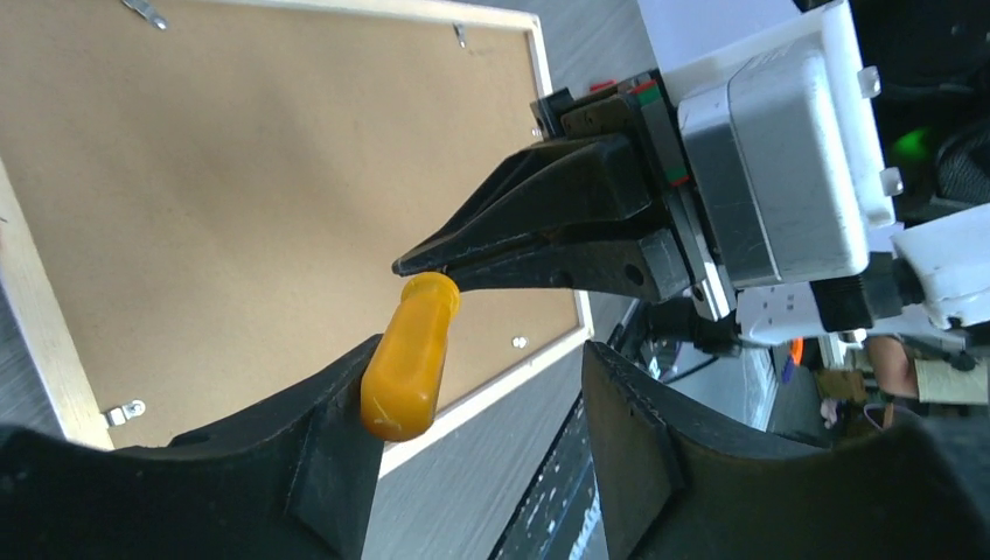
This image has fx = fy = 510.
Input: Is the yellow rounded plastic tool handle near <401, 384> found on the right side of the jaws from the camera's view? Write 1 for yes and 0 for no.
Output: 0
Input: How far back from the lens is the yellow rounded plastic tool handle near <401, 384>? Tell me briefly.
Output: 107 millimeters, roughly.
